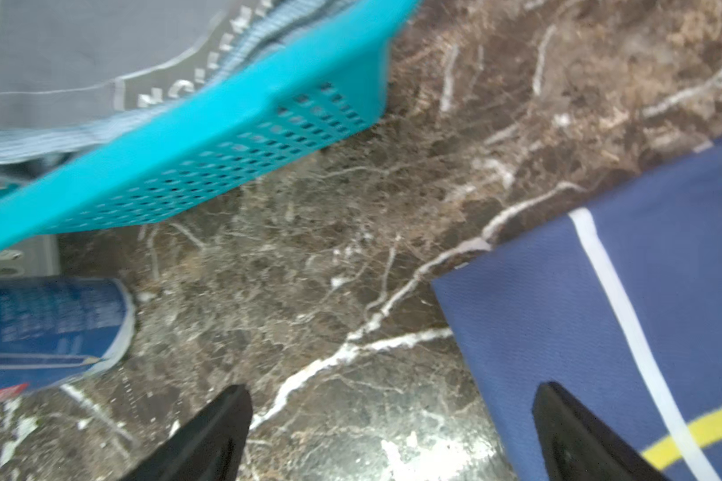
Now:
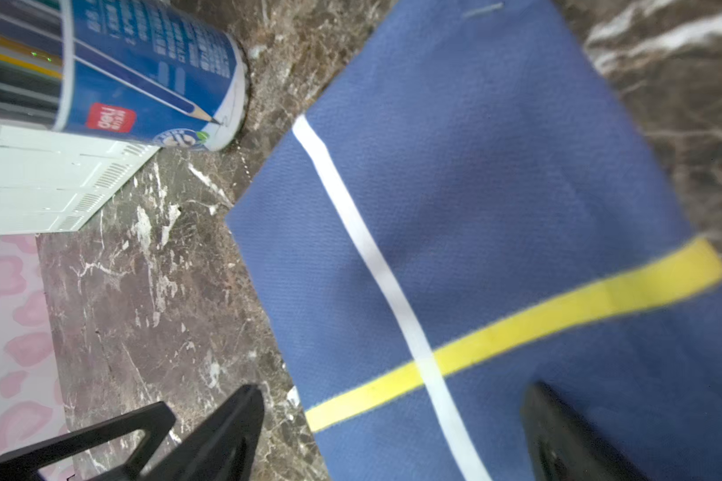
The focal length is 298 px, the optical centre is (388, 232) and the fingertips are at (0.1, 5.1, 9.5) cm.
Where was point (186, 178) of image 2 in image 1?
[51, 392]
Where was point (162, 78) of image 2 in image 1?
[60, 349]
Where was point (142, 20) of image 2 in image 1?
[49, 313]
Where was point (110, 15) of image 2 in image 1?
[23, 322]
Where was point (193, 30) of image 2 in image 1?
[91, 298]
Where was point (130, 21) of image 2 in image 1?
[39, 319]
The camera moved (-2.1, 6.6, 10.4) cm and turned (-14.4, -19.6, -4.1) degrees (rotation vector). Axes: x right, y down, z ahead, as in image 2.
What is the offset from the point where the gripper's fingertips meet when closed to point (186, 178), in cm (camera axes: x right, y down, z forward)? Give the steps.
Same point in image 1: (51, 392)
Lens distortion: small, but non-square pixels can throw off triangulation
Estimated depth ≈ 22.1 cm
Right of the camera ≈ -15.0 cm
Down from the camera ≈ -3.7 cm
Offset = (right, down, depth) − fingertips = (-15.0, -3.7, 22.1) − (0.1, 5.1, 9.5) = (-15.1, -8.8, 12.6) cm
If I closed now, would that point be between the fingertips? no
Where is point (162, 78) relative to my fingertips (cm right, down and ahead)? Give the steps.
Same point in image 1: (60, 349)
Lens distortion: small, but non-square pixels can throw off triangulation
Estimated depth ≈ 13.7 cm
Right of the camera ≈ -10.4 cm
Down from the camera ≈ -6.6 cm
Offset = (right, down, depth) − fingertips = (-10.4, -6.6, 13.7) − (0.1, 5.1, 9.5) = (-10.5, -11.7, 4.2) cm
If I closed now, would that point be between the fingertips? no
